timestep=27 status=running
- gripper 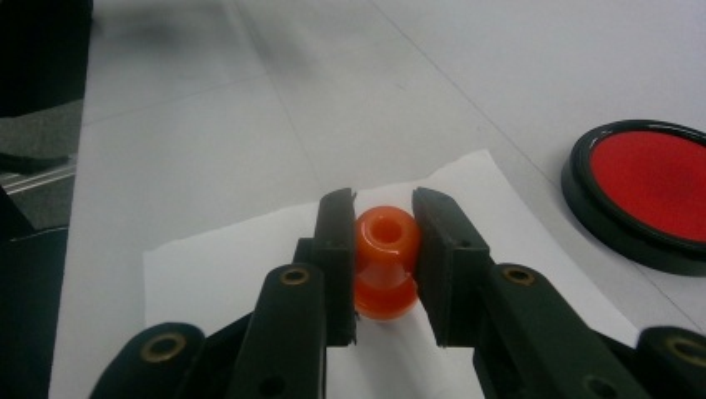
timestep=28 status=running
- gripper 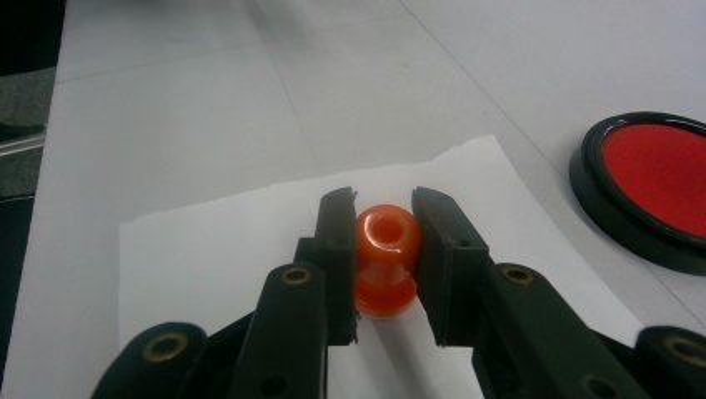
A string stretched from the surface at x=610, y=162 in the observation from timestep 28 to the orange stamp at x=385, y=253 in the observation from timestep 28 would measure 4.4 inches.
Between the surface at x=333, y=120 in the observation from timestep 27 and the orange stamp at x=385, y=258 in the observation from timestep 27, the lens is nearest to the orange stamp at x=385, y=258 in the observation from timestep 27.
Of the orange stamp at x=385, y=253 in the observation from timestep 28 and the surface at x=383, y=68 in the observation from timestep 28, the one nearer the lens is the orange stamp at x=385, y=253 in the observation from timestep 28.
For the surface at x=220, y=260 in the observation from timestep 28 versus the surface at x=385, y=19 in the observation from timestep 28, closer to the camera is the surface at x=220, y=260 in the observation from timestep 28.
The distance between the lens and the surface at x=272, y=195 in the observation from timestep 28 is 5.5 inches.
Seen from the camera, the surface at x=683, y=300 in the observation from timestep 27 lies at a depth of 4.8 inches.
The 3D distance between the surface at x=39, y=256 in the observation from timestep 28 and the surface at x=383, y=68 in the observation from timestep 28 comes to 6.5 inches.
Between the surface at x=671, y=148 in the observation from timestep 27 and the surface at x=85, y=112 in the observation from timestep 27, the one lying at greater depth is the surface at x=85, y=112 in the observation from timestep 27.
